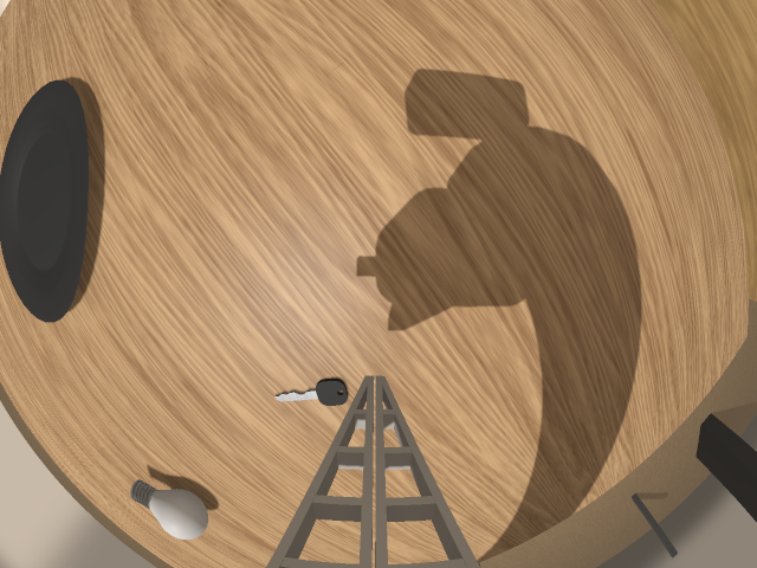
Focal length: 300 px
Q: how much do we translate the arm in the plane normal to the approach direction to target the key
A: 1.3 in left, then 1.3 in down
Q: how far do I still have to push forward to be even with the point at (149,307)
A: 1.7 in
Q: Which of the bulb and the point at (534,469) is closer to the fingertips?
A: the point at (534,469)
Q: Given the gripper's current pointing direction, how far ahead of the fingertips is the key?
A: 1.6 in
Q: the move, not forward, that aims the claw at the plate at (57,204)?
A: 10.5 in left, then 4.1 in up
